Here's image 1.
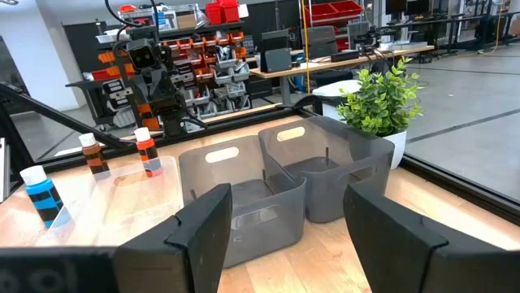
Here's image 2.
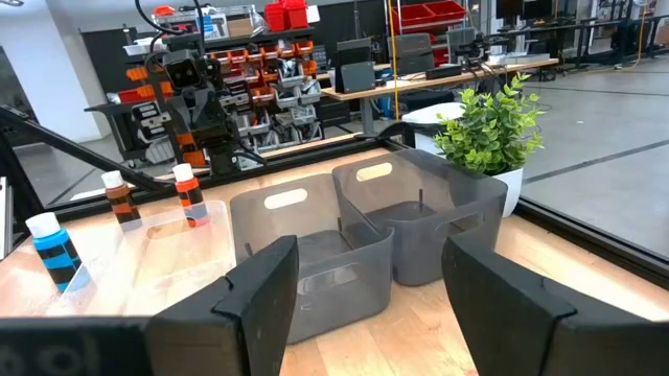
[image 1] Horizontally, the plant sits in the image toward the right.
